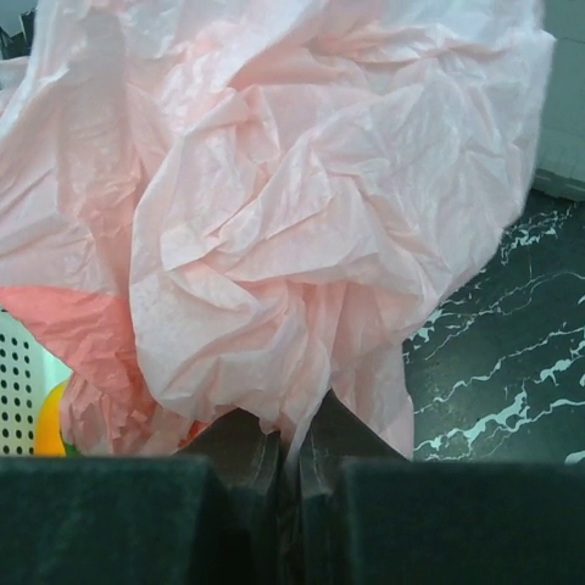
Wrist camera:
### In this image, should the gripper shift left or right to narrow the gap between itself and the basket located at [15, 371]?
Left.

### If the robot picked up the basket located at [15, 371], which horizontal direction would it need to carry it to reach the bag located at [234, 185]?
Right.

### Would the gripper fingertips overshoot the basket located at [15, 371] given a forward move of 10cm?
No.

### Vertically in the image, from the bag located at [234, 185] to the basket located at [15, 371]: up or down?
Down.

